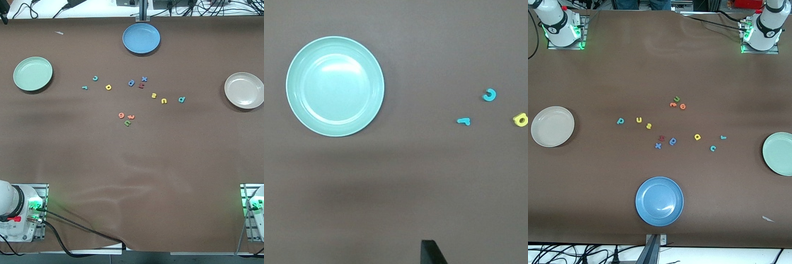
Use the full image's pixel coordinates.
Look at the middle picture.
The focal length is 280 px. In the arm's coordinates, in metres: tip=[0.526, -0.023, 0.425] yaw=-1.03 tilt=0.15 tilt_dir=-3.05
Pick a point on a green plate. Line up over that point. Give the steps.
Green plate: pixel (335, 86)
Going straight down, the gripper lands at: (366, 126)
Gap right in the picture ≈ -0.063 m
Gap up in the picture ≈ 0.083 m
Picture right, in the arm's axes = (cos(yaw), sin(yaw)) = (cos(-1.03), sin(-1.03)) = (0.515, -0.857)
Picture up, in the arm's axes = (-sin(yaw), cos(yaw)) = (0.857, 0.515)
Move = gap right × picture right + gap up × picture up = -0.063 × (0.515, -0.857) + 0.083 × (0.857, 0.515) = (0.039, 0.097) m
Goal = tip + move = (0.526, -0.023) + (0.039, 0.097) = (0.565, 0.074) m
Length of the move = √(0.039² + 0.097²) = 0.105 m
Lined up already (within 0.02 m)? 0.105 ≥ 0.02, so no
